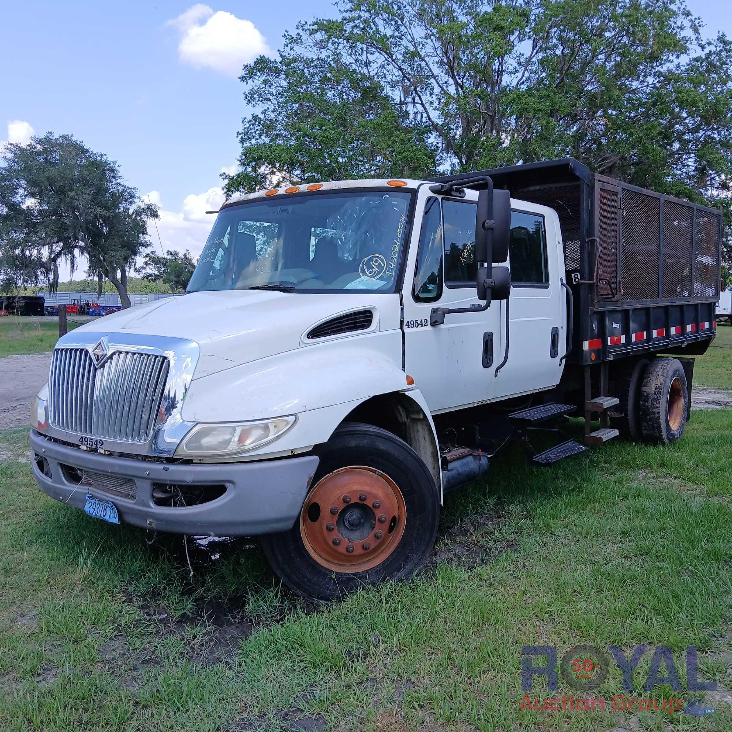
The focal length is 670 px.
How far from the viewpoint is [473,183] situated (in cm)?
468

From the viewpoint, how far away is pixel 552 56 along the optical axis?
22.1 metres

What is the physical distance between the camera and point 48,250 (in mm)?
39375

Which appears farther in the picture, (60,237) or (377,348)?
(60,237)

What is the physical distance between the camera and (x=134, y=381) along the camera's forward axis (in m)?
3.51

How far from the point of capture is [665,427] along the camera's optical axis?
7340 mm

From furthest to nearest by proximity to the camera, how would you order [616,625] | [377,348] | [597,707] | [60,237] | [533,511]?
[60,237] > [533,511] > [377,348] > [616,625] > [597,707]

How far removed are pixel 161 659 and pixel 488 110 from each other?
2225 cm

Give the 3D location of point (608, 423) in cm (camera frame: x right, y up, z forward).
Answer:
(261, -62, 724)

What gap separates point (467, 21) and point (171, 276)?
33039mm

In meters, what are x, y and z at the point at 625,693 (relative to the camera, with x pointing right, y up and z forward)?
(1.13, -1.43, 2.93)

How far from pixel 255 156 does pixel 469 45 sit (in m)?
7.92

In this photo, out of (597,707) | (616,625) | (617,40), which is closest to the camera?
(597,707)

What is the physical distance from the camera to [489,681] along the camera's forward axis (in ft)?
9.87

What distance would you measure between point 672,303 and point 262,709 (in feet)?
21.4

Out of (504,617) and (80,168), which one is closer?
(504,617)

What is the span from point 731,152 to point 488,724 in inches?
927

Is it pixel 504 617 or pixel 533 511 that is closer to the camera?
pixel 504 617

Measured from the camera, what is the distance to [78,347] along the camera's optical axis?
386cm

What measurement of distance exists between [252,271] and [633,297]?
13.3ft

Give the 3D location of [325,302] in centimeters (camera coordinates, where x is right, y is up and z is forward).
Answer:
(-24, 37, 400)

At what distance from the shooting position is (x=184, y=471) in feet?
10.8

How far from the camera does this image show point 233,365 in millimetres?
3506
